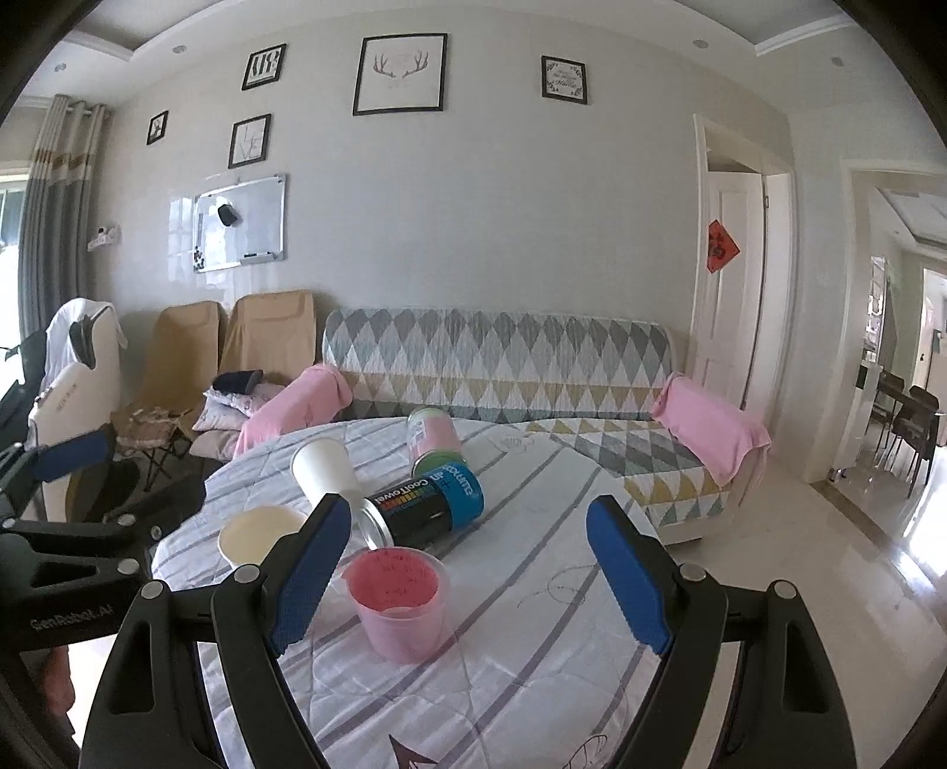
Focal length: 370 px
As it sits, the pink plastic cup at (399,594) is 2.5 in tall.
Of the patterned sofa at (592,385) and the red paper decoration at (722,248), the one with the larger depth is the red paper decoration.
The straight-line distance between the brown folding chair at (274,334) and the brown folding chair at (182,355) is 23.9 in.
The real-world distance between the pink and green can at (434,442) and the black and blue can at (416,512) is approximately 4.5 in.
